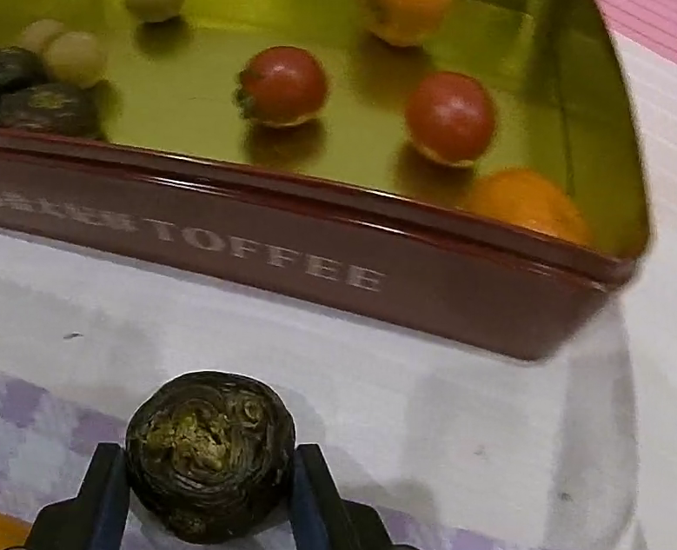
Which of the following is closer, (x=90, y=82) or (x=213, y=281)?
(x=213, y=281)

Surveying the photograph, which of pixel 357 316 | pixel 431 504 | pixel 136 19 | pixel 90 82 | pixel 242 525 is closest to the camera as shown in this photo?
pixel 242 525

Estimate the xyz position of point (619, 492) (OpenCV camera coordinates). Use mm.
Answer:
(83, 57, 128)

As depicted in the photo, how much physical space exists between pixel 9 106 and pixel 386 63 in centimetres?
14.0

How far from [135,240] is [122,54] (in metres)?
0.107

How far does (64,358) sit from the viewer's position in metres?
0.135

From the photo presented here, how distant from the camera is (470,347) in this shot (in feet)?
0.483

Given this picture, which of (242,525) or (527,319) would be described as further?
(527,319)

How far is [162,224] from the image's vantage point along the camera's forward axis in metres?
0.131

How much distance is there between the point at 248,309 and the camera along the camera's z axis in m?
0.147

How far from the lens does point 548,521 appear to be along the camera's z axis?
0.125 m

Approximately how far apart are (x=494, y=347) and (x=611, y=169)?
0.203 ft

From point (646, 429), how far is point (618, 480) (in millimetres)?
19

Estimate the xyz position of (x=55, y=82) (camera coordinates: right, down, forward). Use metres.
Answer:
(-0.099, -0.073, 0.167)

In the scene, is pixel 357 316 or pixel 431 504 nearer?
pixel 431 504

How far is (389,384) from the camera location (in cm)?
14.0

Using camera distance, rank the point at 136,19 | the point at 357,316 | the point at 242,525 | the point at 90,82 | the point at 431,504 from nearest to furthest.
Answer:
the point at 242,525
the point at 431,504
the point at 357,316
the point at 90,82
the point at 136,19

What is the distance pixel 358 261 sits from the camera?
0.411 feet

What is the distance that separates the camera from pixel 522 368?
0.146m

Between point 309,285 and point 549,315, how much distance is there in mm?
62

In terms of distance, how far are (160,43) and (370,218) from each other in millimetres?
148

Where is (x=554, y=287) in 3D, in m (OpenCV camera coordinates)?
(0.049, 0.002, 0.114)

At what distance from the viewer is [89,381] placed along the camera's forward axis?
13.3 centimetres
